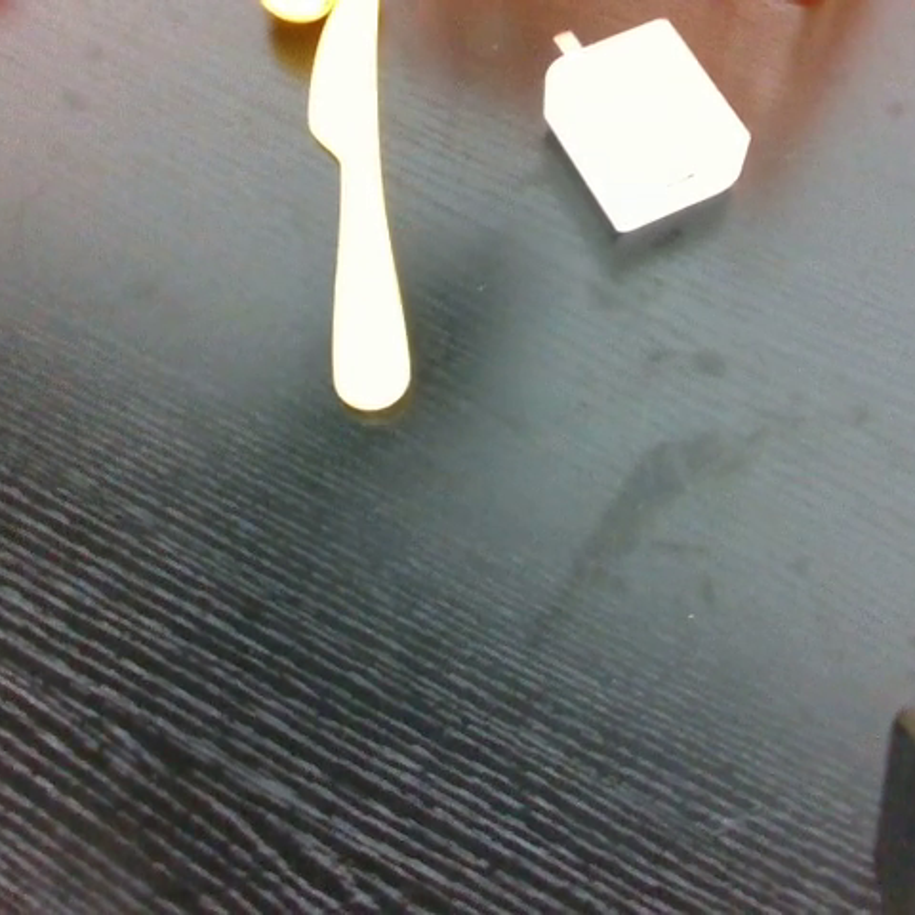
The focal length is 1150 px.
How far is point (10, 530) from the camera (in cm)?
33.7
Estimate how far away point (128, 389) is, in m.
0.354
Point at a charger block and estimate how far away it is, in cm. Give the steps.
Location: (647, 124)
Opposite edges: (592, 45), (696, 204)
Apparent size = sqrt((696 - 592)^2 + (204 - 45)^2) = 190 px
True size: about 6.1 cm
Depth = focal length * true size / apparent size = 1150 * 6.1 / 190 = 36.9 cm
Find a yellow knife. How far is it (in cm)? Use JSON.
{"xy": [357, 212], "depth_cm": 37.9}
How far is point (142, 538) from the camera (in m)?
0.336
